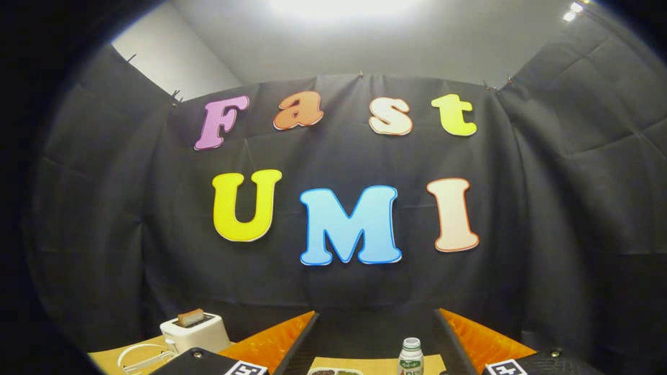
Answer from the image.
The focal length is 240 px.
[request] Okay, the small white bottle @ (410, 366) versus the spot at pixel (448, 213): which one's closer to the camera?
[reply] small white bottle @ (410, 366)
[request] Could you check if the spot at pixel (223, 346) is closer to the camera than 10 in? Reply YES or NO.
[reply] NO
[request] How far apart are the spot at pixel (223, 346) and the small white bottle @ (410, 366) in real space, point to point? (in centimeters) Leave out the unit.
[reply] 56.4
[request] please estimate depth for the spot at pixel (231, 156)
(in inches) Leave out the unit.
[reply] 35.6
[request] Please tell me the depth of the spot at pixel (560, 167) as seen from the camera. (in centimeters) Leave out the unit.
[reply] 52.6
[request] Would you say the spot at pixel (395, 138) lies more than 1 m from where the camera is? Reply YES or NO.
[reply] NO
